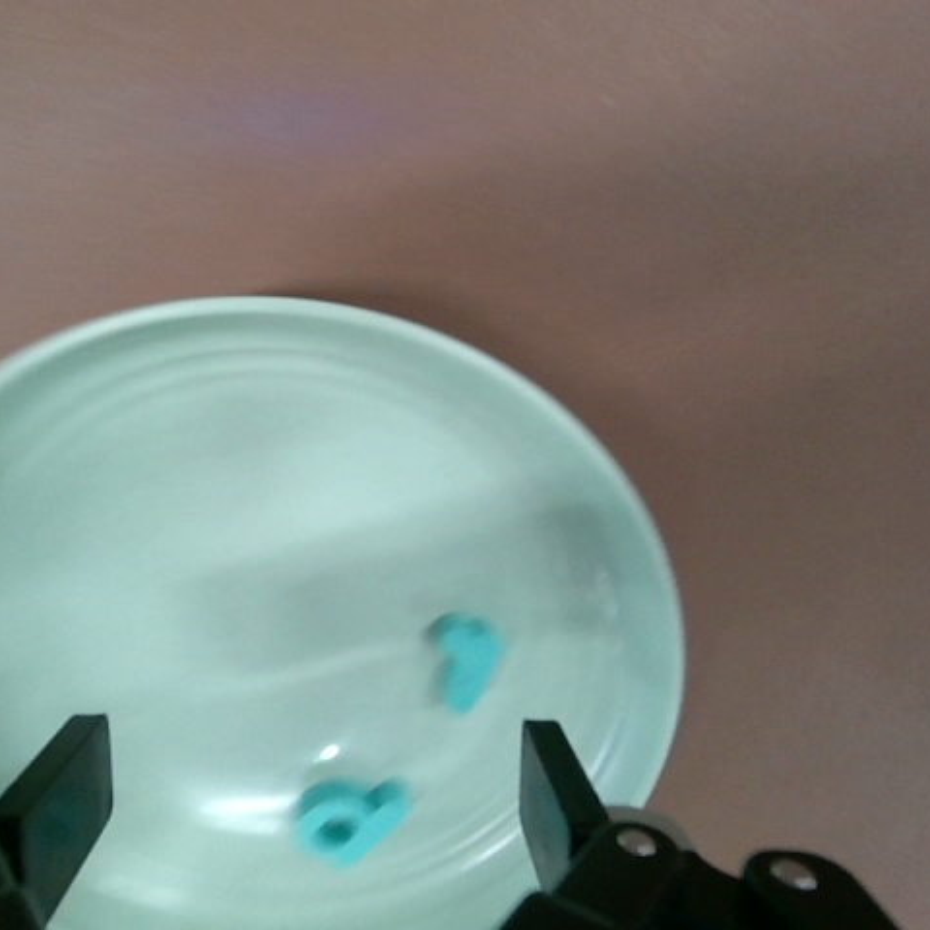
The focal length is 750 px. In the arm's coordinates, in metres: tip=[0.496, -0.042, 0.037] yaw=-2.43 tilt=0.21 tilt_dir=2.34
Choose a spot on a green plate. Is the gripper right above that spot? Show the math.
Green plate: at (136, 504)
Where the gripper would land: (326, 647)
Offset right in the picture ~ -0.045 m
Offset up in the picture ~ 0.043 m
Picture right, in the arm's axes = (cos(yaw), sin(yaw)) = (cos(-2.43), sin(-2.43)) = (-0.757, -0.653)
Picture up, in the arm's axes = (-sin(yaw), cos(yaw)) = (0.653, -0.757)
Move = offset right * picture right + offset up * picture up = -0.045 * (-0.757, -0.653) + 0.043 * (0.653, -0.757) = (0.062, -0.003) m
Target = tip + move = (0.496, -0.042) + (0.062, -0.003) = (0.558, -0.045) m
Length of the move = sqrt(0.062**2 + (-0.003)**2) = 0.062 m
Lined up (within 0.02 m)? 0.062 >= 0.02, so no
